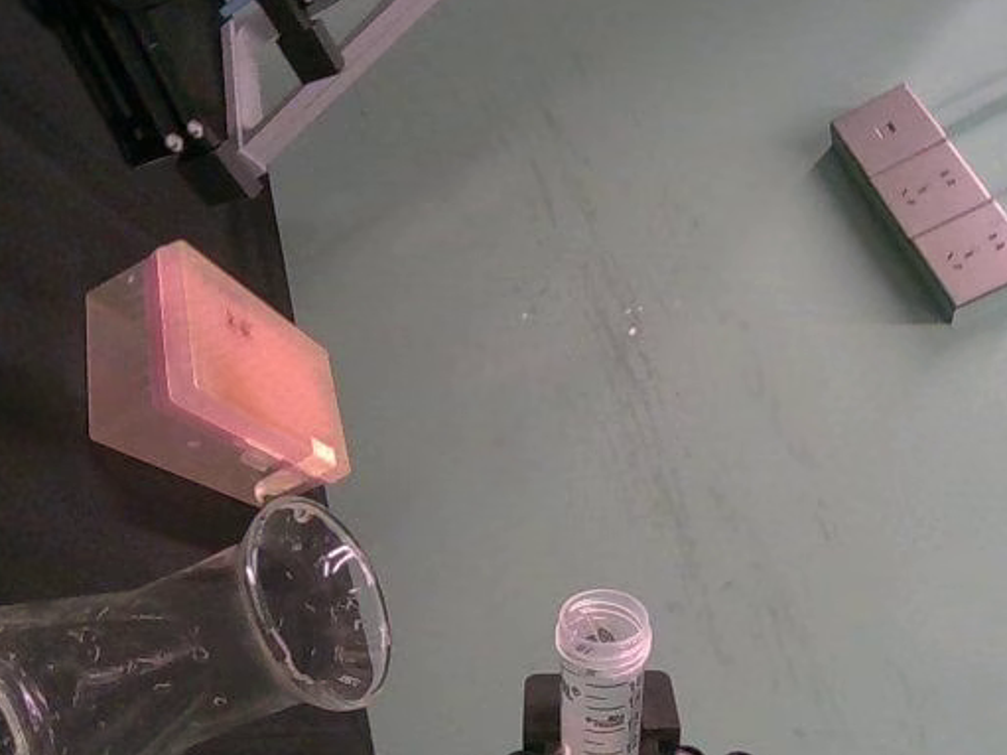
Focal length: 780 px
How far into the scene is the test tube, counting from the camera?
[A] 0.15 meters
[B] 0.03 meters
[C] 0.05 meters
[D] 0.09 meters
[A]
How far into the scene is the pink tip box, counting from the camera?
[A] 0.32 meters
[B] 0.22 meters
[A]
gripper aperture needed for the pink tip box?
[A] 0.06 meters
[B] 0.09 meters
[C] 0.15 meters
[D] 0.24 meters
[B]
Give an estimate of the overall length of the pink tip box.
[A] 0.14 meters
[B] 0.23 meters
[A]
